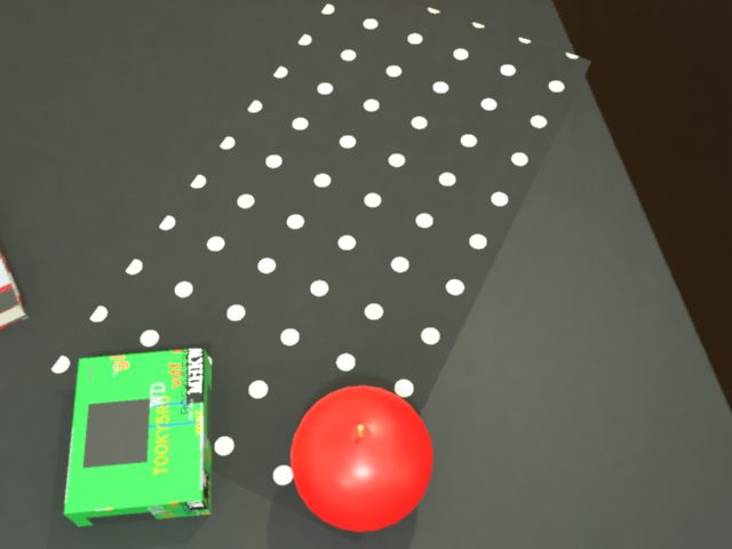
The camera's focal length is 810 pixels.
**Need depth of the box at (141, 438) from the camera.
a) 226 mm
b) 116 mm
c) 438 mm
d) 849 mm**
c)

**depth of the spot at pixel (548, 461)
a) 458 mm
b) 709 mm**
a)

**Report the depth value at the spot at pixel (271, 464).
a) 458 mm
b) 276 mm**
a)

